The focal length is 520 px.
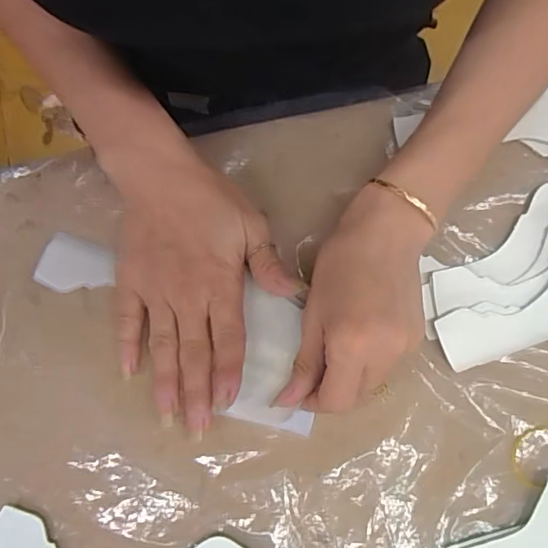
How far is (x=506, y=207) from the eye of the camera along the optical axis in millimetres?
352

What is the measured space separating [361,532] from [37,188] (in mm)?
299

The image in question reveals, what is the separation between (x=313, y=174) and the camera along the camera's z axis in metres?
0.368

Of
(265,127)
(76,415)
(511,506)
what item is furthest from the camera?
(265,127)

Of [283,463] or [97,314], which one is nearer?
[283,463]

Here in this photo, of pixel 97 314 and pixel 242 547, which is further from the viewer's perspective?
pixel 97 314

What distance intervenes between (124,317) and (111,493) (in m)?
0.104

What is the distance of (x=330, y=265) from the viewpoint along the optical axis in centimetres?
28.6

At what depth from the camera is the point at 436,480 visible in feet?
0.943

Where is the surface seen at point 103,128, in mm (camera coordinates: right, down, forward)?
(-95, -79, 326)

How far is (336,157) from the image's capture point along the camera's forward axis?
372 millimetres

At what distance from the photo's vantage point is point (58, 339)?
333mm

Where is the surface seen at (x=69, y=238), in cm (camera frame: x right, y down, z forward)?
(-12.8, -1.9, 35.6)

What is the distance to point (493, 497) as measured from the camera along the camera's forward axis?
0.911 feet

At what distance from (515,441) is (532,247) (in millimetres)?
129

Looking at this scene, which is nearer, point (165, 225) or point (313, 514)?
point (313, 514)

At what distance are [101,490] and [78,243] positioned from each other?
15.6cm

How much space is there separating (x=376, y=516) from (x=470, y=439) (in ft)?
0.244

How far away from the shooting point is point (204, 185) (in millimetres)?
326

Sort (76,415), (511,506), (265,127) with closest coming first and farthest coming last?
1. (511,506)
2. (76,415)
3. (265,127)

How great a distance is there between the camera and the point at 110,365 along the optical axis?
0.322 metres

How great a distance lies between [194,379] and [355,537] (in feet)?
0.431

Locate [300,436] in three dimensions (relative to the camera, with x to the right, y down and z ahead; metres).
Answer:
(0.016, 0.099, 0.302)
